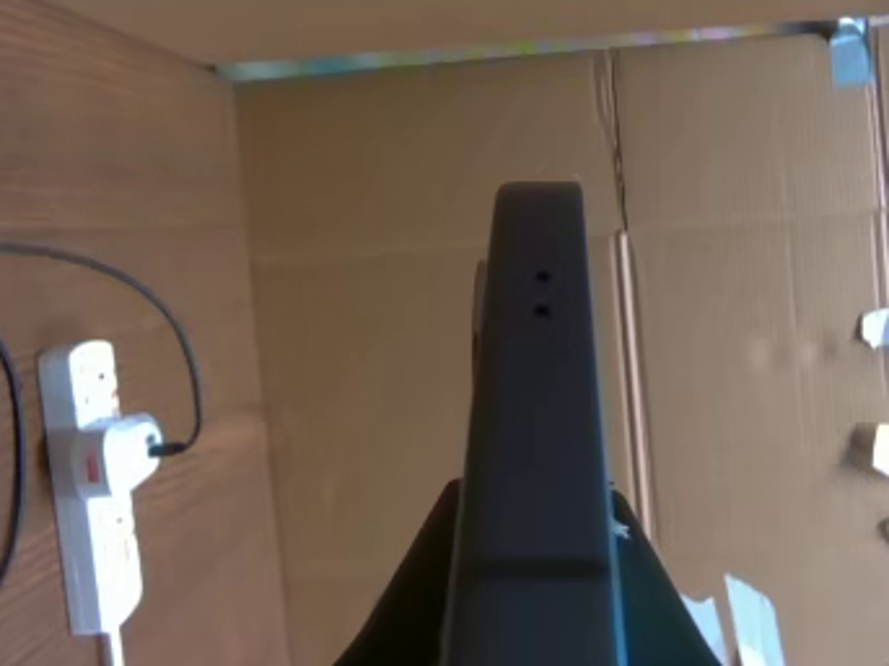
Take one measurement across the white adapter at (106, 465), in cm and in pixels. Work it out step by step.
Physical size ≈ 20.8 cm
Edges: (91, 340), (125, 618)
Apparent size = √((125 − 91)² + (618 − 340)²) = 280 px
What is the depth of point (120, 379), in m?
0.687
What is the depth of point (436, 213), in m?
0.980
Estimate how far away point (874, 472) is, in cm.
97.4
